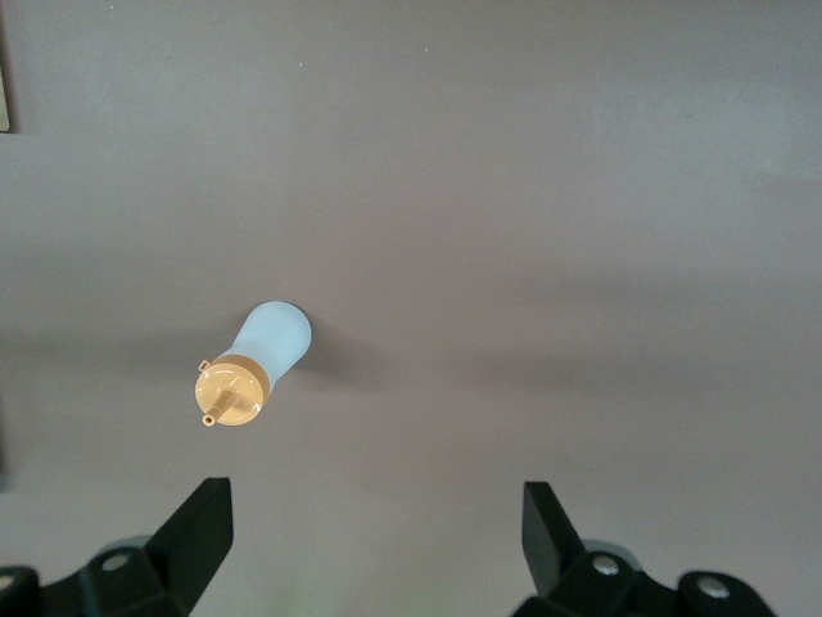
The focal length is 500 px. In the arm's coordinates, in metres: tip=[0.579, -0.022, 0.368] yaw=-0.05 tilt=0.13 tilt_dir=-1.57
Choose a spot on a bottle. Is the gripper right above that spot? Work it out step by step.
Bottle: pixel (235, 384)
Where the gripper would land: (397, 282)
Offset right in the image ≈ -0.124 m
Offset up in the image ≈ -0.047 m
Image right, in the arm's axes = (cos(yaw), sin(yaw)) = (cos(-0.05), sin(-0.05)) = (0.999, -0.050)
Image up, in the arm's axes = (-sin(yaw), cos(yaw)) = (0.050, 0.999)
Move = offset right × image right + offset up × image up = -0.124 × (0.999, -0.050) + (-0.047) × (0.050, 0.999) = (-0.126, -0.041) m
New position = tip + move = (0.579, -0.022) + (-0.126, -0.041) = (0.453, -0.063) m
Distance to move = √((-0.126)² + (-0.041)²) = 0.133 m
Lined up (within 0.02 m)? 0.133 ≥ 0.02, so no
